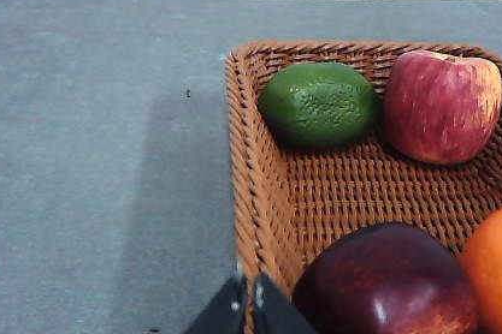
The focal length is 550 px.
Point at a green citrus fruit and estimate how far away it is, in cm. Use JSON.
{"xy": [317, 106], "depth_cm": 34.5}
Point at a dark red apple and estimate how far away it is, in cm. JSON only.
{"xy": [387, 296], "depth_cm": 19.2}
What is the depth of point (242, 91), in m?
0.329
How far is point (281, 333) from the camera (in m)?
0.097
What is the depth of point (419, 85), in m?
0.334
